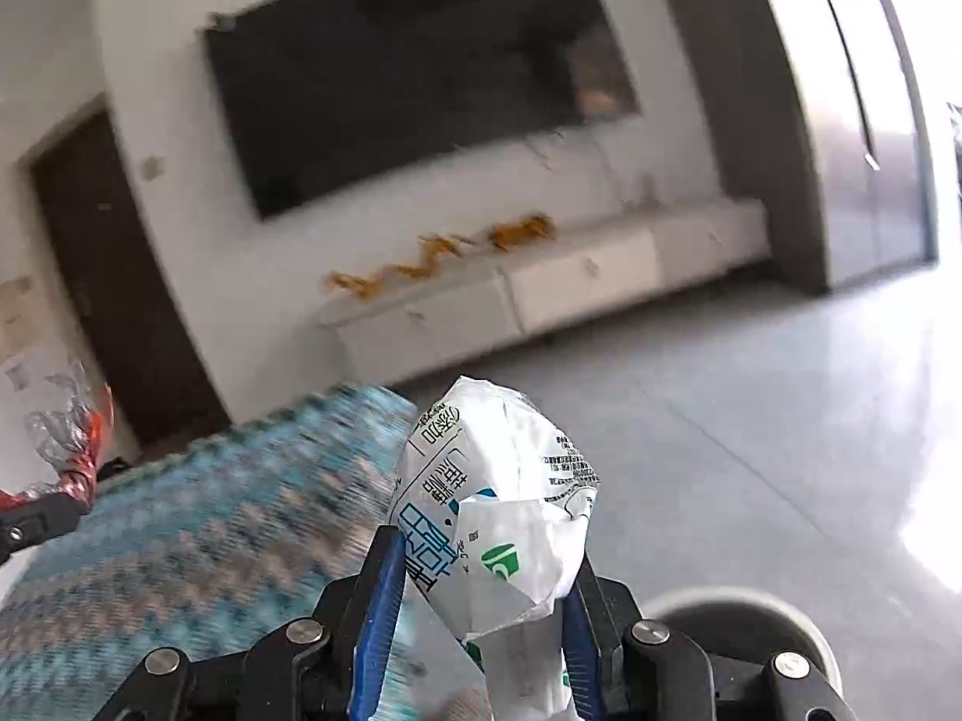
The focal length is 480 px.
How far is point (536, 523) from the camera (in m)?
0.10
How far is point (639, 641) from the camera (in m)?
0.08
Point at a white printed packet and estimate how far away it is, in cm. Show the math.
Position in the image: (495, 494)
Endpoints: (423, 594), (592, 502)
Size in pixels = √((592 − 423)² + (594 − 502)²) = 192 px
True size ≈ 4.6 cm
Depth = focal length × true size / size in pixels = 480 × 4.6 / 192 = 11.5 cm
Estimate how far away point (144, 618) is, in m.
0.31
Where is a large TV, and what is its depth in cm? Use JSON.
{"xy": [351, 79], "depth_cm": 136.8}
